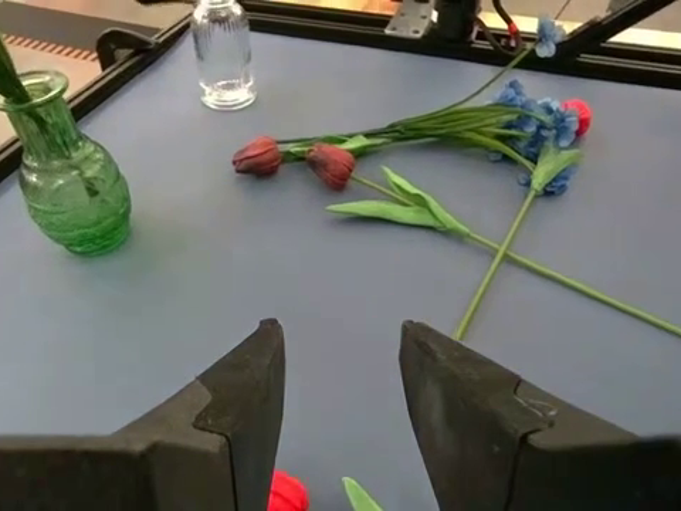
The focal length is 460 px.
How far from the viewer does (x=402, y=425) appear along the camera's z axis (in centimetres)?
27.8

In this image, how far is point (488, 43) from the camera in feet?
1.985

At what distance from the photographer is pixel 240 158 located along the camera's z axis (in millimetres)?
416

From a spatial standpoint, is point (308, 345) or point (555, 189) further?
point (555, 189)

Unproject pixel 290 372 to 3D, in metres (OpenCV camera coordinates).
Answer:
(-0.033, 0.076, 0.297)

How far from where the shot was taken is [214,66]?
0.485 m

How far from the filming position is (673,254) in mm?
385

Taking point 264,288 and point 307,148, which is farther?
point 307,148

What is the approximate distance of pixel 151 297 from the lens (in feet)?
1.094

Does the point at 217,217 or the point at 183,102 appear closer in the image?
the point at 217,217

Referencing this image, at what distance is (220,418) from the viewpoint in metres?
0.060

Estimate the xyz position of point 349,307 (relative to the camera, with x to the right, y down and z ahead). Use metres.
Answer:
(0.006, 0.038, 0.336)

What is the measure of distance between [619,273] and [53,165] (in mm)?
423

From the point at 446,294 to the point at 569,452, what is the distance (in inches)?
11.81

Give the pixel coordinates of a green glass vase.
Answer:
[70, 185]

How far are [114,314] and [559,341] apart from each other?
0.314 meters

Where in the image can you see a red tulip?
[287, 493]

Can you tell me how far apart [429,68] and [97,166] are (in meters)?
0.429

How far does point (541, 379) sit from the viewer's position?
30.4 centimetres
